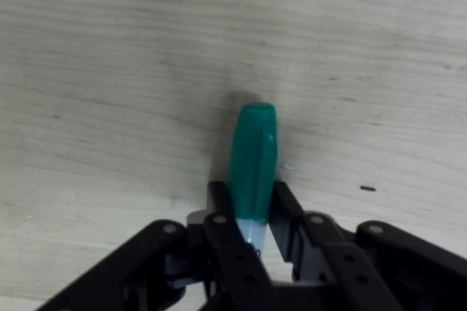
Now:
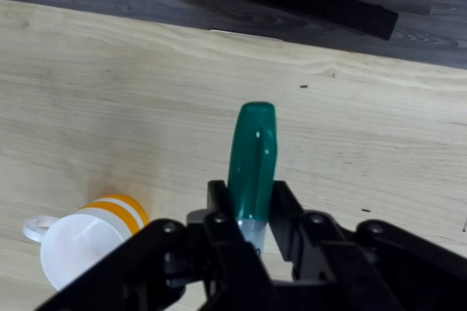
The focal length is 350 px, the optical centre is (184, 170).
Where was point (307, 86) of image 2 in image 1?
out of view
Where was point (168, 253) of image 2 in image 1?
on the gripper
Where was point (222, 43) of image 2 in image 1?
out of view
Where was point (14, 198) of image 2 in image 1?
out of view
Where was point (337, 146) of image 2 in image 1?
[326, 64]
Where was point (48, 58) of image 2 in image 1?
out of view
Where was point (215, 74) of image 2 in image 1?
out of view
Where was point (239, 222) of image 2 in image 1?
moved
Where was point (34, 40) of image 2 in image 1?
out of view
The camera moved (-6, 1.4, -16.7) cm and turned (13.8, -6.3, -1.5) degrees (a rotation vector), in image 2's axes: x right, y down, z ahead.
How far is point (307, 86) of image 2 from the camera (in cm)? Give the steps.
In image 1: out of view, so can't triangulate
Estimated depth ≈ 31.0 cm
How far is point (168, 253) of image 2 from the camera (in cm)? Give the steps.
In image 1: it moves with the camera, so can't triangulate
Estimated depth ≈ 11.0 cm
